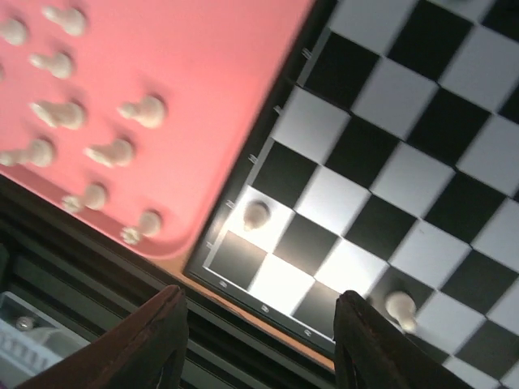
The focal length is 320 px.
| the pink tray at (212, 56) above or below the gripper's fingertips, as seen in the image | Above. |
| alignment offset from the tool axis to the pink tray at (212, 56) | Left 3.3 cm and up 6.4 cm. |
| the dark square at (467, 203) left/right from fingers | Right 11.0 cm. |
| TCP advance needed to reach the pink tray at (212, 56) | 13.7 cm. |
